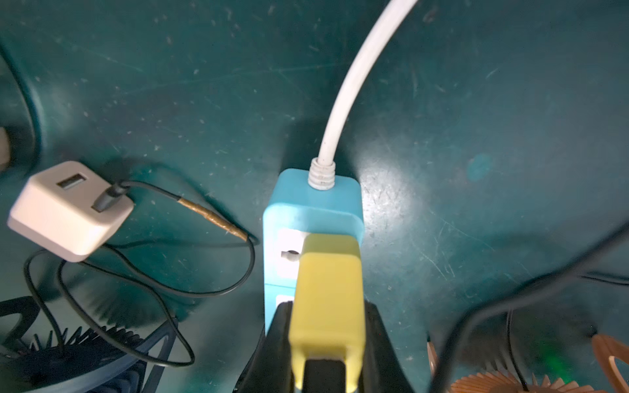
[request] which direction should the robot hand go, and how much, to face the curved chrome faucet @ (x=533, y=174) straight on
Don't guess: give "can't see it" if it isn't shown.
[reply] can't see it
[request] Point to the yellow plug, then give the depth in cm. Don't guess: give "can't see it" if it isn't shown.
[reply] (x=327, y=299), 8.3 cm
